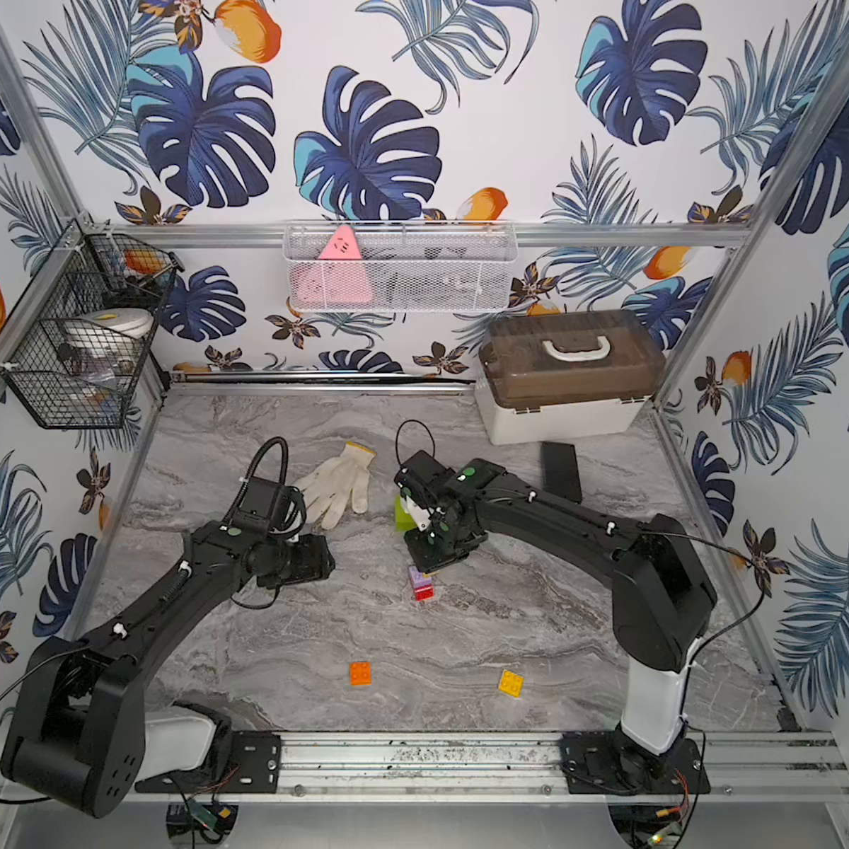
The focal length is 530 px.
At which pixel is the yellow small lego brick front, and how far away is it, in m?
(511, 683), 0.829 m
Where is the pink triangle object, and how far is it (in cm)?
(339, 278), 88.5 cm
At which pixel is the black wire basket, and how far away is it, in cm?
(76, 344), 82.5 cm
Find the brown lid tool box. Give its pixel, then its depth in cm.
(569, 373), 99.7 cm
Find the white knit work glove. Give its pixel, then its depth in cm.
(325, 492), 105.3 cm
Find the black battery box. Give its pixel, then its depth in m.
(562, 485), 1.051 m
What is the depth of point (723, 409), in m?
1.054
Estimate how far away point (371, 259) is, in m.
1.026
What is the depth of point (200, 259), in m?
1.040
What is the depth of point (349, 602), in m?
0.919
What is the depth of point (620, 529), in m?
0.529
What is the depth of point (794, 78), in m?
0.776
